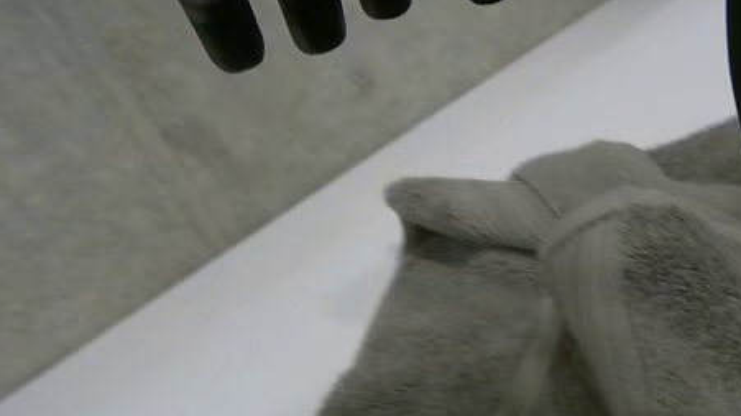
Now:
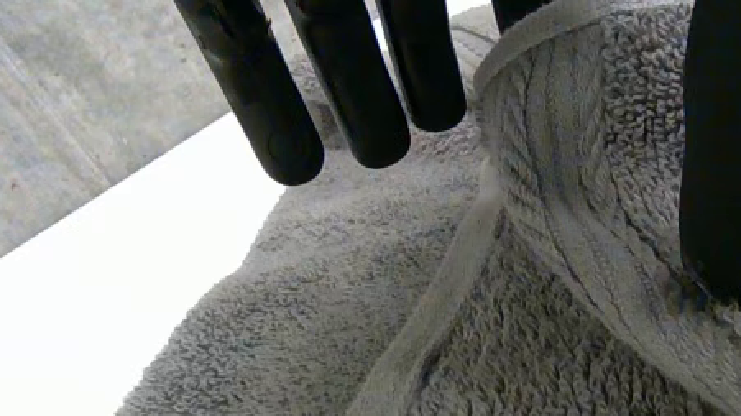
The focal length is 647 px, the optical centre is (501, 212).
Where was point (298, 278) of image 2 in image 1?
[403, 382]
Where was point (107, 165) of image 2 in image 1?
[227, 230]
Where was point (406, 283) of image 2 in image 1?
[483, 398]
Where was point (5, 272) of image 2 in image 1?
[149, 322]
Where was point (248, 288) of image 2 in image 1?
[367, 386]
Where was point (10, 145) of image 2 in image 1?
[155, 215]
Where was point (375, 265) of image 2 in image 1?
[460, 379]
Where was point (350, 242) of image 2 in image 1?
[441, 355]
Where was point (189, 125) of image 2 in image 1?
[293, 196]
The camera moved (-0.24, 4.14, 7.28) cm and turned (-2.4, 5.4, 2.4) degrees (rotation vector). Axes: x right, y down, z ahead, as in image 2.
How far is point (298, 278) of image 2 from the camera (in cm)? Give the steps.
Match in image 1: (403, 382)
Lens distortion: small
Without the rotation = (403, 382) rotated by (2.4, -5.4, -2.4) degrees = (348, 361)
Parallax in y = 361 - 278 = 83 px
Pixels from centre = 361 - 212 = 149 px
Depth = (focal length * move down - pixels from centre * move ahead) / parallax = (647 * 4.14 - 149 * 7.28) / 83 = (2678.58 - 1084.72) / 83 = 1593.86 / 83 = 19.2 cm
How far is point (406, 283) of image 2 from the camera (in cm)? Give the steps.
Match in image 1: (483, 398)
Lens distortion: small
Without the rotation = (483, 398) rotated by (2.4, -5.4, -2.4) degrees = (429, 372)
Parallax in y = 372 - 283 = 89 px
Pixels from centre = 372 - 212 = 160 px
Depth = (focal length * move down - pixels from centre * move ahead) / parallax = (647 * 4.14 - 160 * 7.28) / 89 = (2678.58 - 1164.8) / 89 = 1513.78 / 89 = 17.0 cm
